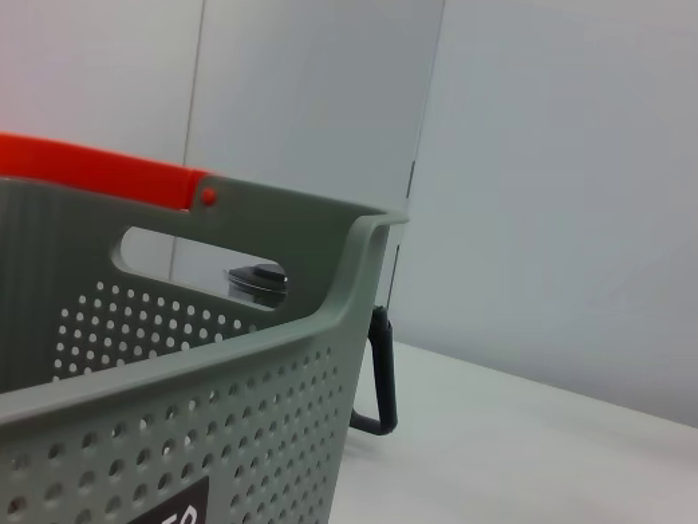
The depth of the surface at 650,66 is 84.6 centimetres.
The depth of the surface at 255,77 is 66.4 centimetres.
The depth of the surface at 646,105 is 85.1 centimetres.
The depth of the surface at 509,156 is 90.7 centimetres.
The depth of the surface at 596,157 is 87.3 centimetres.
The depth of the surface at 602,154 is 87.1 centimetres.
